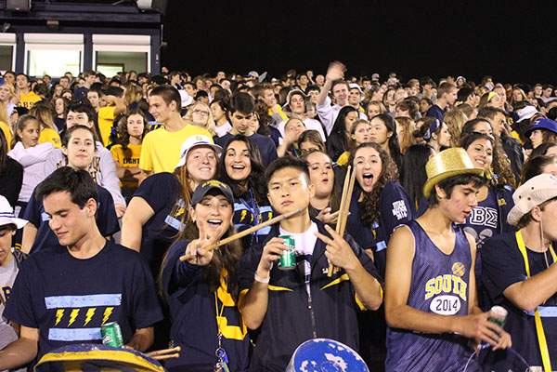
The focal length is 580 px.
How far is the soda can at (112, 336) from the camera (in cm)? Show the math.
Edges: (113, 321), (113, 347)
True size ≈ 11.2 cm
Size in the image = 347 − 321 = 26 px
Distance = focal length × true size ÷ size in the image = 580 × 11.2 ÷ 26 = 249.8 cm
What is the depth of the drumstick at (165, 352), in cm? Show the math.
Edges: (145, 355), (180, 347)
True size ≈ 15.6 cm
Size in the image = √((180 − 145)² + (355 − 347)²) = 36 px
Distance = focal length × true size ÷ size in the image = 580 × 15.6 ÷ 36 = 251.3 cm
